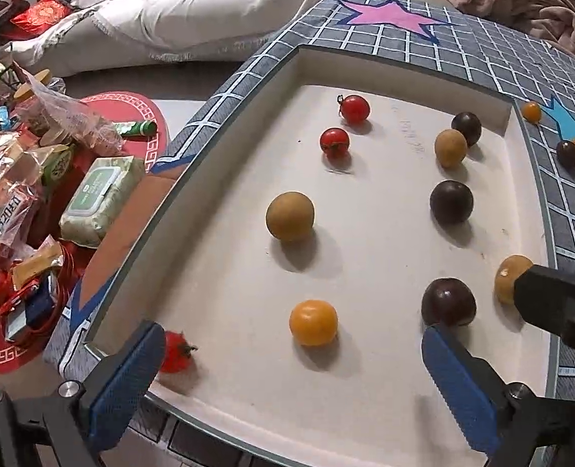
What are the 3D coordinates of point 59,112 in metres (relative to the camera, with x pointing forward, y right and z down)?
(0.411, -0.412, -0.218)

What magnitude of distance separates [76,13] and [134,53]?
32.15 inches

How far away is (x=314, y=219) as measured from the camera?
165mm

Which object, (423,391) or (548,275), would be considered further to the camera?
(423,391)

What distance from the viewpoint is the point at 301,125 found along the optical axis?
8.99 inches

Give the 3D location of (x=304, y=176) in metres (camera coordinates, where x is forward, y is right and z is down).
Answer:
(0.198, 0.011, -0.037)

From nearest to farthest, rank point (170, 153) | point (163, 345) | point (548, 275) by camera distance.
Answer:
point (548, 275), point (163, 345), point (170, 153)

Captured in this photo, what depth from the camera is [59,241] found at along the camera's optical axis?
38.5 cm

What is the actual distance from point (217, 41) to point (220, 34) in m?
0.042

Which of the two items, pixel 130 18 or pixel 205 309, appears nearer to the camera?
pixel 205 309

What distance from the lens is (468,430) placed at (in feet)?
0.200

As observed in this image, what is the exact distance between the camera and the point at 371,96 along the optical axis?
0.249 metres

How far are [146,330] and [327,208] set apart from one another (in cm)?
12.4

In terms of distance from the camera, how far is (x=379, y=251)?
0.164m

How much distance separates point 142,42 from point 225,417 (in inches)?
58.96

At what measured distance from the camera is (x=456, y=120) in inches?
7.95

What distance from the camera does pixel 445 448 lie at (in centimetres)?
10.5

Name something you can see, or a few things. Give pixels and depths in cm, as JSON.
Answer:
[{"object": "sofa", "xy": [189, 9], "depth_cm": 92.6}, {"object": "orange tomato", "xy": [313, 322], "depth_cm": 12.8}, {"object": "red tomato", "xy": [175, 352], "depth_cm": 12.5}, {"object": "white tray", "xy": [239, 398], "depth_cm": 12.8}]
